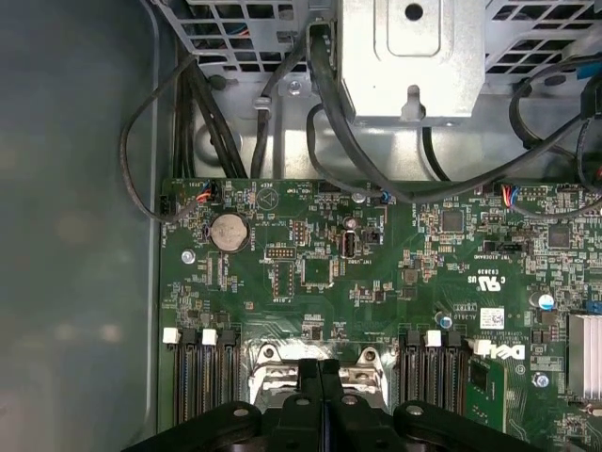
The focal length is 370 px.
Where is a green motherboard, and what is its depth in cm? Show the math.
Pixel: (465, 291)
Opposite edges: (159, 309), (595, 318)
Span in pixels = √((595 - 159)² + (318 - 309)²) = 436 px
True span ≈ 23.2 cm
Depth = focal length × true span / span in pixels = 370 × 23.2 / 436 = 19.7 cm
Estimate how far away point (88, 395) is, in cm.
14.9
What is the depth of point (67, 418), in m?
0.136
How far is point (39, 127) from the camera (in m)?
0.118
